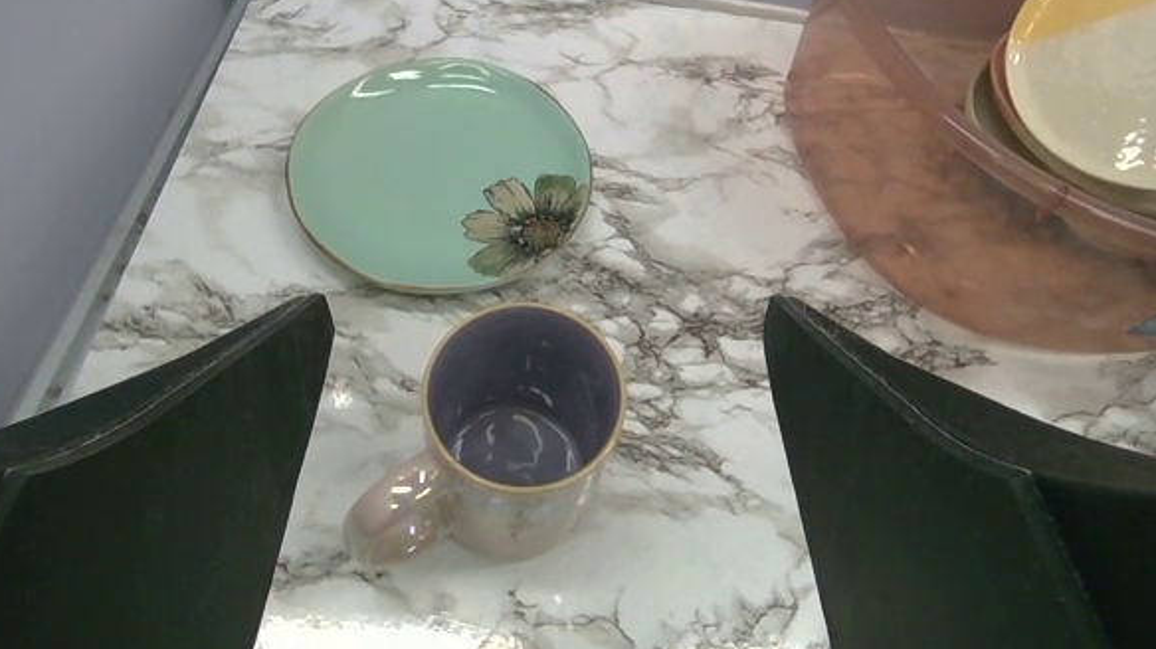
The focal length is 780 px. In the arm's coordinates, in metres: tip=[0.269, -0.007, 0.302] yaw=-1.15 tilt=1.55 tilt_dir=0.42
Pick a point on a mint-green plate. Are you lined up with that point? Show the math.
Mint-green plate: pixel (440, 175)
Where the gripper would land, going straight down: (491, 628)
Offset right in the image ≈ -0.054 m
Offset up in the image ≈ 0.273 m
Image right, in the arm's axes = (cos(yaw), sin(yaw)) = (cos(-1.15), sin(-1.15)) = (0.408, -0.913)
Image up, in the arm's axes = (-sin(yaw), cos(yaw)) = (0.913, 0.408)
Move = offset right · image right + offset up · image up = -0.054 · (0.408, -0.913) + 0.273 · (0.913, 0.408) = (0.227, 0.161) m
Target = tip + move = (0.269, -0.007) + (0.227, 0.161) = (0.496, 0.154) m
Distance to move = √(0.227² + 0.161²) = 0.278 m
Lined up (within 0.02 m)? 0.278 ≥ 0.02, so no
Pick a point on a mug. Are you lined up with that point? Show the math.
Mug: pixel (523, 392)
Where the gripper would land, going straight down: (491, 628)
Offset right in the image ≈ 0.007 m
Offset up in the image ≈ 0.097 m
Image right, in the arm's axes = (cos(yaw), sin(yaw)) = (cos(-1.15), sin(-1.15)) = (0.408, -0.913)
Image up, in the arm's axes = (-sin(yaw), cos(yaw)) = (0.913, 0.408)
Move = offset right · image right + offset up · image up = 0.007 · (0.408, -0.913) + 0.097 · (0.913, 0.408) = (0.091, 0.033) m
Target = tip + move = (0.269, -0.007) + (0.091, 0.033) = (0.360, 0.026) m
Distance to move = √(0.091² + 0.033²) = 0.097 m
Lined up (within 0.02 m)? 0.097 ≥ 0.02, so no
